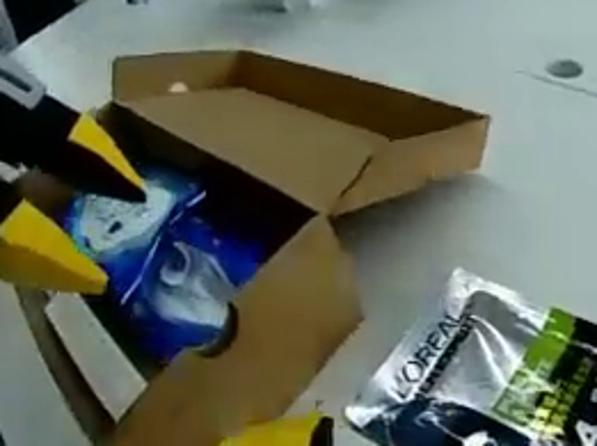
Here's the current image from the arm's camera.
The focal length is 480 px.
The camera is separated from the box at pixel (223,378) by 21.4 cm.
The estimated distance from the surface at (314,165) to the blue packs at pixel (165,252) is 11.1 cm.
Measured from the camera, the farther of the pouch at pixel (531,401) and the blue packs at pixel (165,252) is the blue packs.
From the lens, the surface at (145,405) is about 18.6 cm away.
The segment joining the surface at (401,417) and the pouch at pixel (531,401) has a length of 6.8 cm.
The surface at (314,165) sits 29.2 cm from the camera.
